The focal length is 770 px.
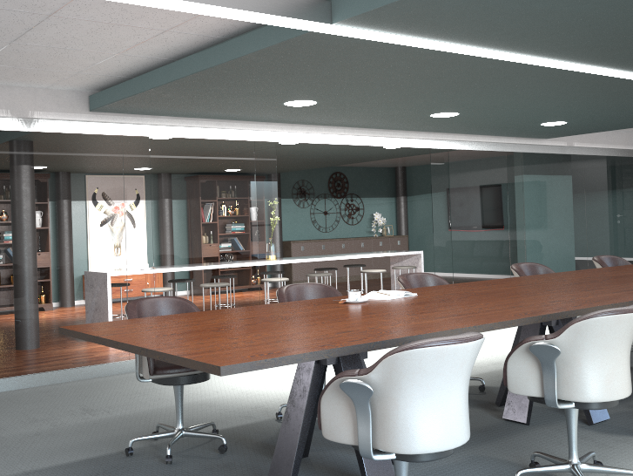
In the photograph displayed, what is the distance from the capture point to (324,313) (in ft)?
11.8

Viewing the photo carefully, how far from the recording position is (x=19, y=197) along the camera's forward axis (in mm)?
5559

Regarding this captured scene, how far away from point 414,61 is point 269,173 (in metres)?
2.75

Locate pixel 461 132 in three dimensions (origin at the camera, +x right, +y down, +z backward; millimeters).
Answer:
(1524, -1119, -8207)

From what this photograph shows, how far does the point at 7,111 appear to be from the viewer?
5417 mm

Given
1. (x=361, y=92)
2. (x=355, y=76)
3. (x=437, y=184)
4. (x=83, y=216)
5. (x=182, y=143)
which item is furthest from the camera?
(x=437, y=184)

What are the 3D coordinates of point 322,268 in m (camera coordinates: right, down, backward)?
(0.08, 0.41, -10.38)

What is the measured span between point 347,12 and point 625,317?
1.72m

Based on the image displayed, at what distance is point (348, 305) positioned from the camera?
3.90m

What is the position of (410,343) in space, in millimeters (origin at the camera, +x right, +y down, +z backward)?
(286, 322, -2379)

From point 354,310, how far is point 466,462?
86cm

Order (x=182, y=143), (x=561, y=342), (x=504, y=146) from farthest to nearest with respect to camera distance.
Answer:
(x=504, y=146), (x=182, y=143), (x=561, y=342)

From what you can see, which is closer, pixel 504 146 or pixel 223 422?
pixel 223 422

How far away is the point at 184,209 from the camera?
252 inches

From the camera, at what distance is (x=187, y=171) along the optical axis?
6433 mm

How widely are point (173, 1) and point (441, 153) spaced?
5692 millimetres

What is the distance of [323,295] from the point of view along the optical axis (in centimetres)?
471

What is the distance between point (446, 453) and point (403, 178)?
1357 cm

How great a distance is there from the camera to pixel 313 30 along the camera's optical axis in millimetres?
3550

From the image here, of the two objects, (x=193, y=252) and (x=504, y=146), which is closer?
(x=193, y=252)

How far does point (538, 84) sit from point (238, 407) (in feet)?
9.80

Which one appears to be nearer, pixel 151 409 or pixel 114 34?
pixel 114 34

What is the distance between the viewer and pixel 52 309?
5.71 m
